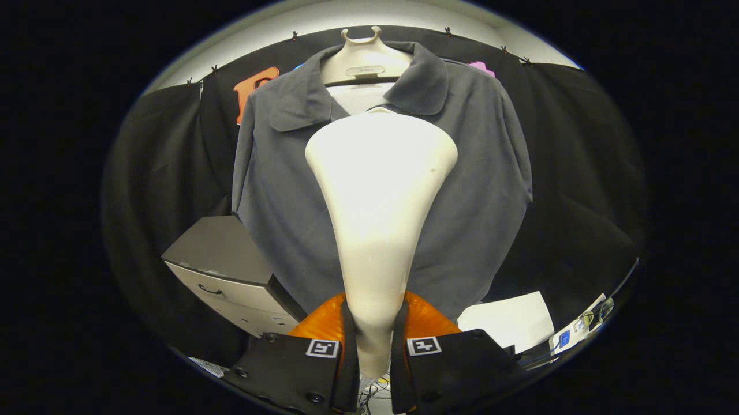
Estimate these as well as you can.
### From the camera, how far is the grey collared shirt at (485, 190) in cm?
It's roughly 24.0cm from the lens.

### What is the direct line distance between the grey collared shirt at (485, 190) and the spot at pixel (445, 196) in cm?
approx 6.6cm

### Find the distance between the white garment steamer at (378, 190) and the grey drawer cabinet at (228, 271). Report lengths in cm.
That's roughly 45.6cm.

### How far is the spot at pixel (409, 301) from me, looking through this camera in cm?
10.9cm, roughly.

### Which object has the greater depth, the white garment steamer at (378, 190) or the spot at pixel (445, 196)?
The spot at pixel (445, 196), it's more distant.

### The grey drawer cabinet at (228, 271) and the spot at pixel (383, 199): which one is nearer to the camera?
the spot at pixel (383, 199)

### Is it the case that the spot at pixel (465, 110) lies farther from the camera than the spot at pixel (256, 159)?
No.

### Is the spot at pixel (332, 90) more in the foreground than the spot at pixel (241, 231)?
Yes.

